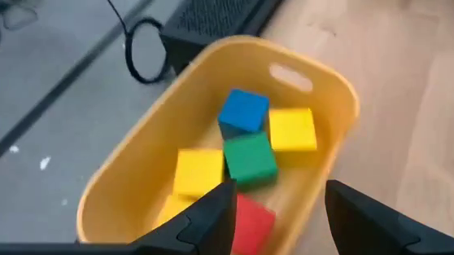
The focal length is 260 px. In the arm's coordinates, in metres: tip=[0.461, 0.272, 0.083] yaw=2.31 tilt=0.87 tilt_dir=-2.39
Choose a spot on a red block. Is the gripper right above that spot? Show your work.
Red block: pixel (252, 228)
Going straight down, the gripper lands at: (278, 222)
Gap right in the image ≈ -0.015 m
Gap up in the image ≈ -0.003 m
Image right, in the arm's axes = (cos(yaw), sin(yaw)) = (cos(2.31), sin(2.31)) = (-0.674, 0.739)
Image up, in the arm's axes = (-sin(yaw), cos(yaw)) = (-0.739, -0.674)
Move = gap right × image right + gap up × image up = -0.015 × (-0.674, 0.739) + (-0.003) × (-0.739, -0.674) = (0.012, -0.009) m
Goal = tip + move = (0.461, 0.272) + (0.012, -0.009) = (0.473, 0.263) m
Length of the move = √(0.012² + (-0.009)²) = 0.015 m
Lined up (within 0.02 m)? 0.015 < 0.02, so yes
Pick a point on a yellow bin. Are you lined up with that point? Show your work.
Yellow bin: pixel (138, 155)
Going straight down, the gripper lands at: (278, 222)
Gap right in the image ≈ -0.077 m
Gap up in the image ≈ 0.033 m
Image right, in the arm's axes = (cos(yaw), sin(yaw)) = (cos(2.31), sin(2.31)) = (-0.674, 0.739)
Image up, in the arm's axes = (-sin(yaw), cos(yaw)) = (-0.739, -0.674)
Move = gap right × image right + gap up × image up = -0.077 × (-0.674, 0.739) + 0.033 × (-0.739, -0.674) = (0.028, -0.079) m
Goal = tip + move = (0.461, 0.272) + (0.028, -0.079) = (0.489, 0.193) m
Length of the move = √(0.028² + (-0.079)²) = 0.084 m
Lined up (within 0.02 m)? 0.084 ≥ 0.02, so no
